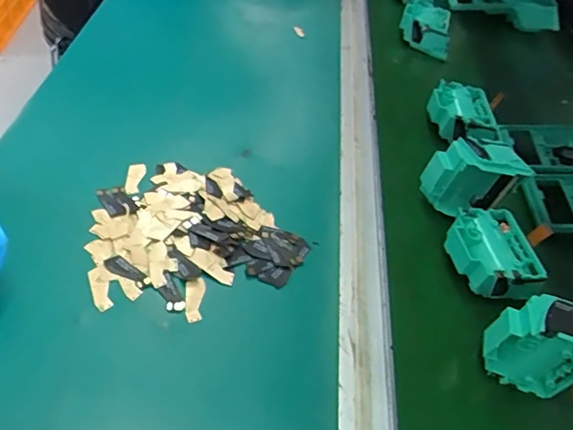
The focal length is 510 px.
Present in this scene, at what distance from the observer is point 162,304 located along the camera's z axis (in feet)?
1.18

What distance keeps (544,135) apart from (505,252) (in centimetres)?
27.4

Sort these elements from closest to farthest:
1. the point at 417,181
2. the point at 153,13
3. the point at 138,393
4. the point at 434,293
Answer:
the point at 138,393 → the point at 434,293 → the point at 417,181 → the point at 153,13

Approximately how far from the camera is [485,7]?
91.7 cm

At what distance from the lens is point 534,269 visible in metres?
0.44

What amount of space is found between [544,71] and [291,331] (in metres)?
0.75

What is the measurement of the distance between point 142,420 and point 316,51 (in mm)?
496

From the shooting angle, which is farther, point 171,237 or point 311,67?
point 311,67

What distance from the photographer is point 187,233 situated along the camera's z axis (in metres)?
0.40

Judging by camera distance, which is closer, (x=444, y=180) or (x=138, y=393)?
(x=138, y=393)

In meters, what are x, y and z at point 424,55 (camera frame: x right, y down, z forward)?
(0.200, -0.233, 0.749)

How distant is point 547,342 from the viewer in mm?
356

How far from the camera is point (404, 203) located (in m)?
0.52

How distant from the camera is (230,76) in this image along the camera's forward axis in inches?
27.10

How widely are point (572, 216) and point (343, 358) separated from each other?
342 mm

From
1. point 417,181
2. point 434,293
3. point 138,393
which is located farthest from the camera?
point 417,181

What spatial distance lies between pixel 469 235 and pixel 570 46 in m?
0.67

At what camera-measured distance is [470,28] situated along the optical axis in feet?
2.92

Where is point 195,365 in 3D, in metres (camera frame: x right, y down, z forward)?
(-0.061, 0.101, 0.340)

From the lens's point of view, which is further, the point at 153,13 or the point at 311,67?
the point at 153,13

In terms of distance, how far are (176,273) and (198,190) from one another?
8.9 centimetres

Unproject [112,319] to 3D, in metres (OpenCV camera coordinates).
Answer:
(-0.119, 0.071, 0.345)

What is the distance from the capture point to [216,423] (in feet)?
1.05
